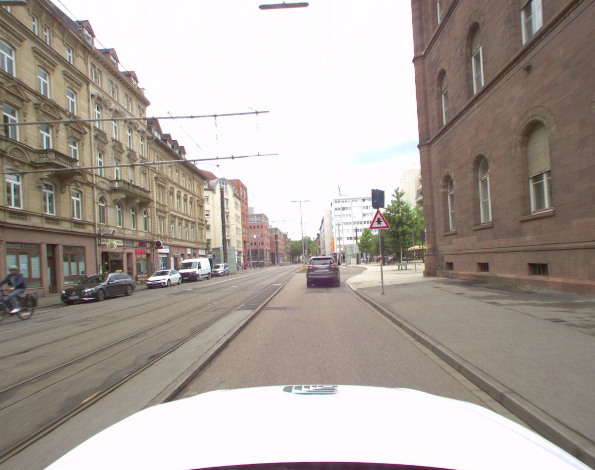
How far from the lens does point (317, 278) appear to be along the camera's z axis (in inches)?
680

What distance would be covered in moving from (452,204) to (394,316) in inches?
440

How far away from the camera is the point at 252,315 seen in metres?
8.95

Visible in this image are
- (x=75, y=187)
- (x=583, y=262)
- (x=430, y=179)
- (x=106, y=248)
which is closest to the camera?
(x=583, y=262)

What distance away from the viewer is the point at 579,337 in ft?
15.3

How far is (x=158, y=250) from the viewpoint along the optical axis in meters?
37.0

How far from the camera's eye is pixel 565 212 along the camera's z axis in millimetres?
8843

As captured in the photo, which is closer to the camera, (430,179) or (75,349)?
(75,349)

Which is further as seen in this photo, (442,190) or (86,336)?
(442,190)

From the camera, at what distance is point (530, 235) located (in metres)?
10.2

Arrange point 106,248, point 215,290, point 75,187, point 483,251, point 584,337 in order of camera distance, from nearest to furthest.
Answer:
1. point 584,337
2. point 483,251
3. point 215,290
4. point 75,187
5. point 106,248

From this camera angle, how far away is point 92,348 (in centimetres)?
638

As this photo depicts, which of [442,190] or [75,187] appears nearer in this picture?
[442,190]

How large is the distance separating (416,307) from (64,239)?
23.9m

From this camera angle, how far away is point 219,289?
19448 millimetres

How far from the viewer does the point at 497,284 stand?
11.7 meters

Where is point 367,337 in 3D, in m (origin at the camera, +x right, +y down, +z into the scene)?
(1.36, 1.97, 6.39)

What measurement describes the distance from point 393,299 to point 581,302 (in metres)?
4.79

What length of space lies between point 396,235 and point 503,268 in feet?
66.0

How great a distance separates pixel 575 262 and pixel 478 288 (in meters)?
2.88

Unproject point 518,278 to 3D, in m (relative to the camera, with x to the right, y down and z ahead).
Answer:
(7.09, 1.40, 10.57)

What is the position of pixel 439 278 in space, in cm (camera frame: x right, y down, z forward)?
(695, 212, 1619)

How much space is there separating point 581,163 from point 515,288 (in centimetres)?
400
